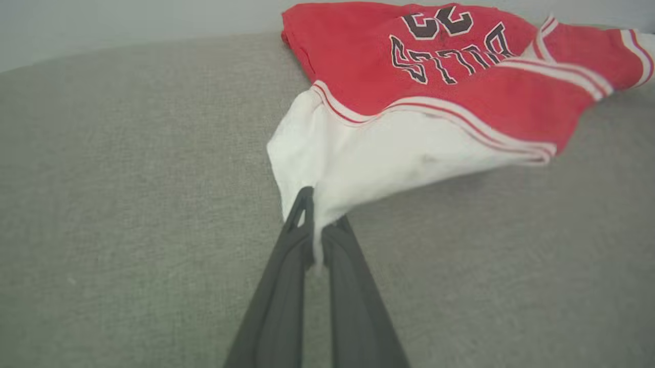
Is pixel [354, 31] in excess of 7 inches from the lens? Yes
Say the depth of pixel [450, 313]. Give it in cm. About 14.2 centimeters from the camera.
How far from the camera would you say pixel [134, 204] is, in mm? The depth is 167 millimeters.
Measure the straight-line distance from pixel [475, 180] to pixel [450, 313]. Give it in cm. Straight line: 10.3 centimeters.
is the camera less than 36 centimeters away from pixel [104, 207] Yes
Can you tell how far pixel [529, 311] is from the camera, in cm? That's 14.5 centimeters.
